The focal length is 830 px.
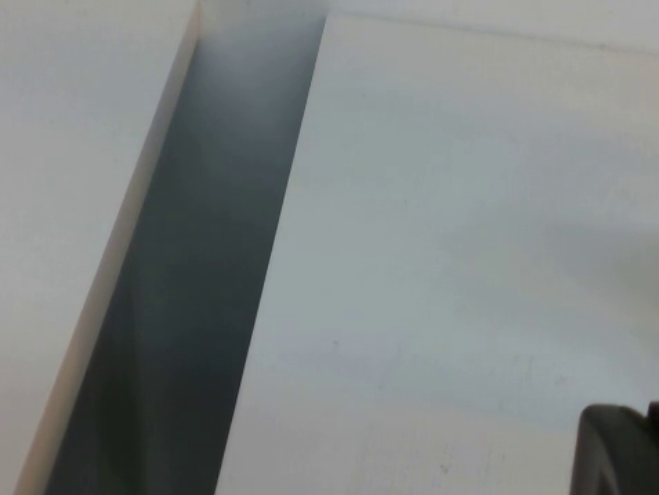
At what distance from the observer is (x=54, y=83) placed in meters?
0.51

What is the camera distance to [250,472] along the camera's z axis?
0.30 metres

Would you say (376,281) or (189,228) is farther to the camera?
(189,228)

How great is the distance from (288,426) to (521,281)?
0.14 metres

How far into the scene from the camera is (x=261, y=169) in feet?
2.31

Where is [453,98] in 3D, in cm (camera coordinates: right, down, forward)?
(7.9, -9.5, 53.6)

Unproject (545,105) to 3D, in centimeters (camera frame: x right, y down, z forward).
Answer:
(13.8, -9.1, 53.9)

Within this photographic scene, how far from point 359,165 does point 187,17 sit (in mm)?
213

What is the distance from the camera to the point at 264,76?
25.72 inches

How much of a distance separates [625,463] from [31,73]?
0.49 metres

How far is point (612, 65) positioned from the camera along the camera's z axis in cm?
59.2

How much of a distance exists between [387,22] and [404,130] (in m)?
0.15

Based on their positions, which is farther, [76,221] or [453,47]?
[453,47]

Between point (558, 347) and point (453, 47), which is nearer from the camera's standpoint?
point (558, 347)

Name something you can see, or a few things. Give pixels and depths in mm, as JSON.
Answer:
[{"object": "white table", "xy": [459, 216], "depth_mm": 438}]

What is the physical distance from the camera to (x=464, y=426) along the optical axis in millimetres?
330

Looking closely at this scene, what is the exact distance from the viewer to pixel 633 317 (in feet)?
1.28

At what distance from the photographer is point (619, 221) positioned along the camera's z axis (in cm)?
44.7
